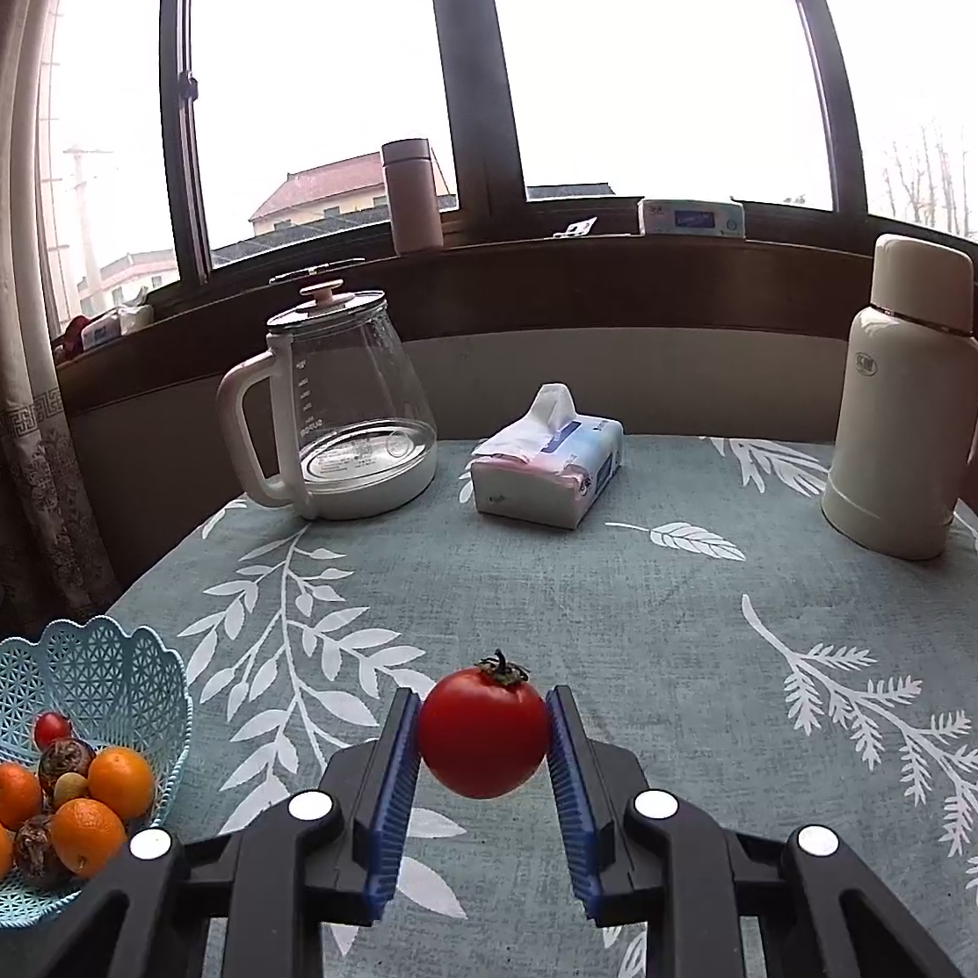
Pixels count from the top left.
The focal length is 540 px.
<question>Based on real dimensions, which is larger, the tissue pack or the cherry tomato at <485, 724>?</question>
<answer>the tissue pack</answer>
<question>Hey, in this wrist-cam shot, is the cherry tomato at <485, 724> down or up from the tissue pack?</question>
<answer>down</answer>
<question>Is the tissue pack sitting left or right of the kettle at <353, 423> in the photo?</question>
<answer>right</answer>
